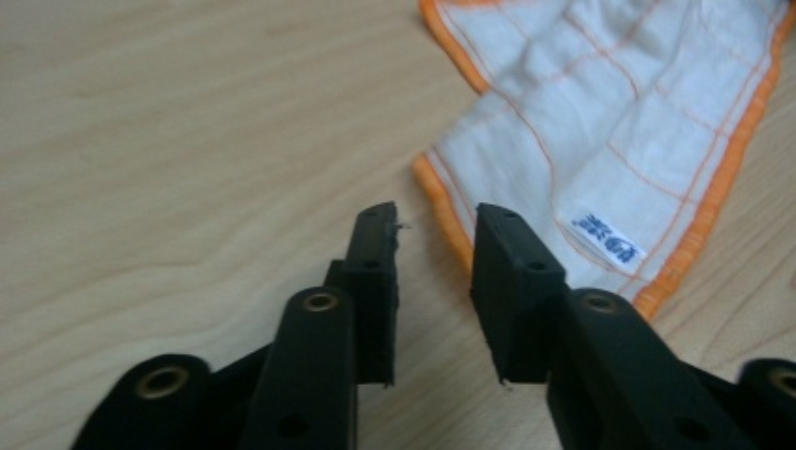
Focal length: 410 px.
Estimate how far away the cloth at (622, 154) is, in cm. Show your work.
True size ~ 12.5 cm
Opposite edges: (433, 146), (741, 160)
Size in pixels = sqrt((741 - 433)**2 + (160 - 146)**2) = 308 px
Distance from the camera = focal length * true size / size in pixels = 410 * 12.5 / 308 = 16.6 cm
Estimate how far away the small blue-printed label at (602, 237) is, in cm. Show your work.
True size ~ 2.6 cm
Opposite edges: (576, 218), (638, 263)
Size in pixels = sqrt((638 - 576)**2 + (263 - 218)**2) = 77 px
Distance from the camera = focal length * true size / size in pixels = 410 * 2.6 / 77 = 13.8 cm
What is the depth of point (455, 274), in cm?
13.9
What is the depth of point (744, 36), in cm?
19.8
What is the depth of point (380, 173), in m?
0.16
